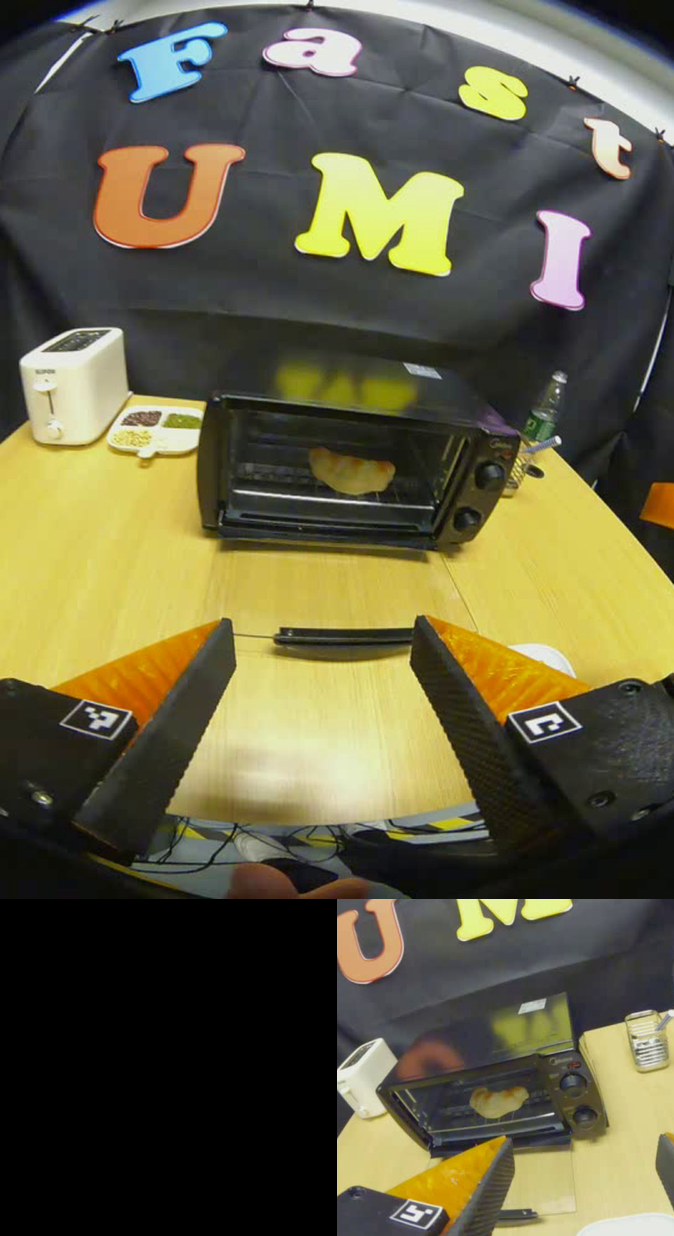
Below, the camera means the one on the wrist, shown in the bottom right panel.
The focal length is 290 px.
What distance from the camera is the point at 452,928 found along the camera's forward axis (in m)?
0.743

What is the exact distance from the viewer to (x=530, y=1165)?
0.418 meters

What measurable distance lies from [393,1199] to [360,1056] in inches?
30.66

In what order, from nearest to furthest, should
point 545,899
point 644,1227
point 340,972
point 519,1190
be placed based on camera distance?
point 644,1227 → point 519,1190 → point 545,899 → point 340,972

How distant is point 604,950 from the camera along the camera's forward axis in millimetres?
709

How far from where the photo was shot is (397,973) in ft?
2.698

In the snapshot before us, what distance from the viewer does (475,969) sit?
79.9cm

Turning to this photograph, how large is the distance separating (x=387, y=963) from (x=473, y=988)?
0.998 feet

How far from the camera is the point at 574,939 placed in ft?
2.327

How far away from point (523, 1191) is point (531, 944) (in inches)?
27.41

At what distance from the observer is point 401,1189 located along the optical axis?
10.0 centimetres

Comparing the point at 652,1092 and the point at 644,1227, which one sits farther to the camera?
the point at 652,1092

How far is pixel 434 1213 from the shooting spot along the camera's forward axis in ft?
0.265

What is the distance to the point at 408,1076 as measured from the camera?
424mm

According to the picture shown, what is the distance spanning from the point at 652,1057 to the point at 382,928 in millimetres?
865

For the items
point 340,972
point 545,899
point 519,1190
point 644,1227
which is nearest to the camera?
point 644,1227

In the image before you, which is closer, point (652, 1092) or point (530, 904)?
point (652, 1092)

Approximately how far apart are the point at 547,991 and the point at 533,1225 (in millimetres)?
688

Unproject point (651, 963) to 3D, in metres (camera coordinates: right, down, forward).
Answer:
(0.417, -0.346, 0.705)

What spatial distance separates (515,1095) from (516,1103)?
0.014 meters

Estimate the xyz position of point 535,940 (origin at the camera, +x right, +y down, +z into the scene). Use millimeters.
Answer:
(71, -402, 730)

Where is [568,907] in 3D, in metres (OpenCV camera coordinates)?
(0.154, -0.502, 0.666)
